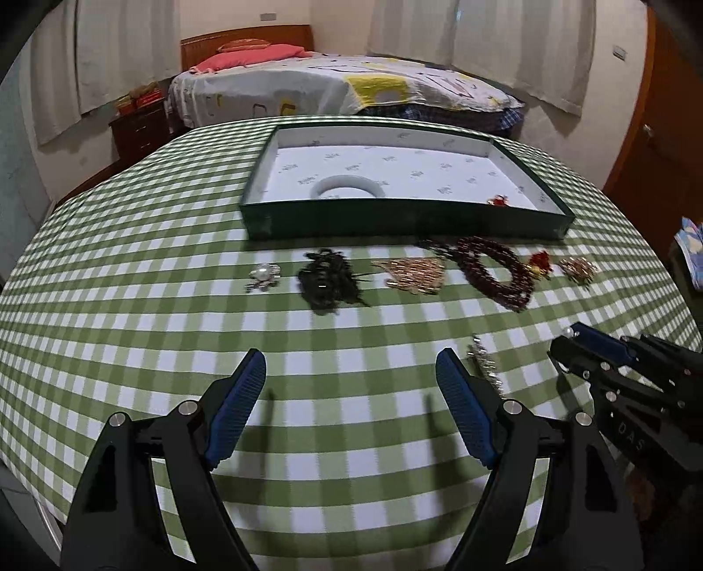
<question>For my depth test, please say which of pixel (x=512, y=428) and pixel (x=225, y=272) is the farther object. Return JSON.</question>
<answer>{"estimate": "pixel (x=225, y=272)"}</answer>
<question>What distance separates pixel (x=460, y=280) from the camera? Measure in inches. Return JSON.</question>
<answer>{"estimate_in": 7.4}</answer>
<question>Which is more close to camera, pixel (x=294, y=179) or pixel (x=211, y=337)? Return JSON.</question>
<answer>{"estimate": "pixel (x=211, y=337)"}</answer>
